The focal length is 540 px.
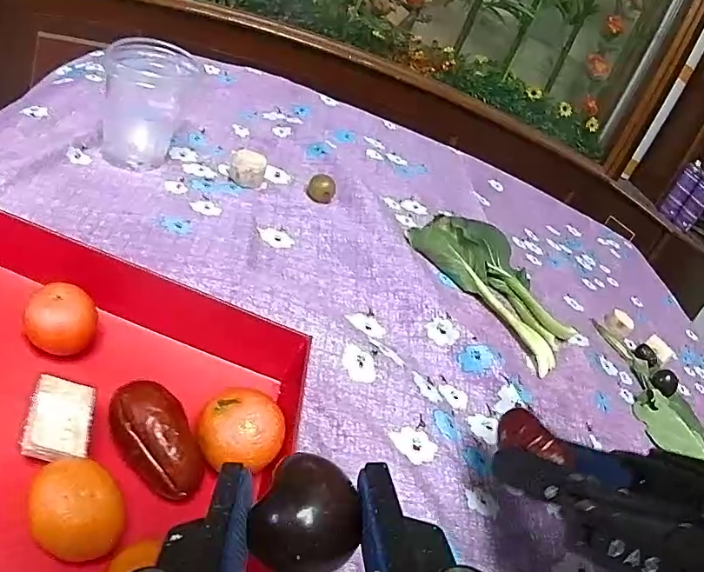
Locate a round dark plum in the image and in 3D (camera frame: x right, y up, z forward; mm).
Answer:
[305, 528], at (-9, -48, 98)

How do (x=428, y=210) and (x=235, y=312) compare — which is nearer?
(x=235, y=312)

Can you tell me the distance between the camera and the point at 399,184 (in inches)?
21.60

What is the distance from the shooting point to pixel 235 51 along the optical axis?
3.936 feet

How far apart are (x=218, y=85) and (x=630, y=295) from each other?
57.3cm

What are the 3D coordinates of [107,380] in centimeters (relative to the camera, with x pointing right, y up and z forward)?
(-10.6, -4.0, 21.2)

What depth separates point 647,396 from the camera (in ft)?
1.360

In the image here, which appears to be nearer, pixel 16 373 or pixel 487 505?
pixel 16 373

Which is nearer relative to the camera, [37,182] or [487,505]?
[487,505]

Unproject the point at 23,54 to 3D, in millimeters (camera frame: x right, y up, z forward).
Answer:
(-826, 629, 1103)

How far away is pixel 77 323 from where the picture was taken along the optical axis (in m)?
0.203

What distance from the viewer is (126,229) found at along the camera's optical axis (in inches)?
12.20

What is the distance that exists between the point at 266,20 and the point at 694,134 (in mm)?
1349

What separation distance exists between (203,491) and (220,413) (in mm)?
33

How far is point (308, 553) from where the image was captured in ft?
0.323

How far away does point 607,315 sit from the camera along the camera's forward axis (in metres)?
0.528

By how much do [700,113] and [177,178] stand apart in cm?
171.7

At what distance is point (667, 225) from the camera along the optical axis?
144.2 centimetres
